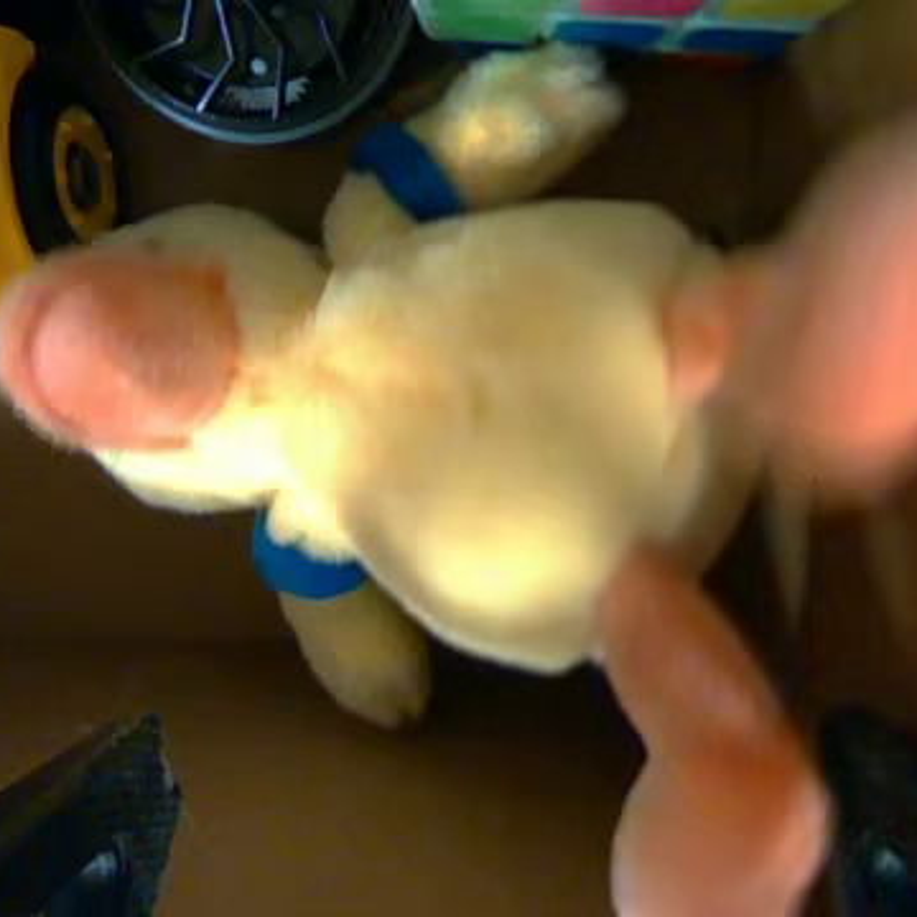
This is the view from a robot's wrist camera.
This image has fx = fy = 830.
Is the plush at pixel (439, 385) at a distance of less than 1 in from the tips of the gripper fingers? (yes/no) No.
